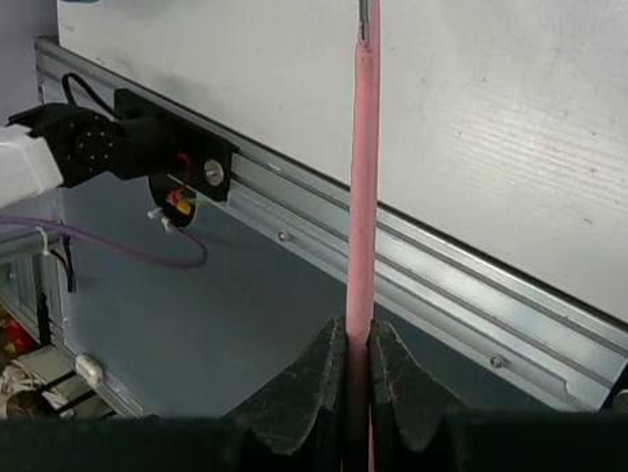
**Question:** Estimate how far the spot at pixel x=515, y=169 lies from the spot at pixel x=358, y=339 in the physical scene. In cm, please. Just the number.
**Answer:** 28.7

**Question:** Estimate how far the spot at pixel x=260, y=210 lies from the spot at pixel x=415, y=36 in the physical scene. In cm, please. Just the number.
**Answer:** 24.5

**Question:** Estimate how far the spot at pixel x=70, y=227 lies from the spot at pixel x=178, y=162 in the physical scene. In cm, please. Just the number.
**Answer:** 34.8

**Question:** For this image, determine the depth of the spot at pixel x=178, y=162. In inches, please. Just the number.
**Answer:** 24.0

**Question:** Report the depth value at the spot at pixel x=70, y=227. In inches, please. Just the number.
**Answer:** 33.9

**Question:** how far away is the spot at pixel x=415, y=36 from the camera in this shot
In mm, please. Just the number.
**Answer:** 395

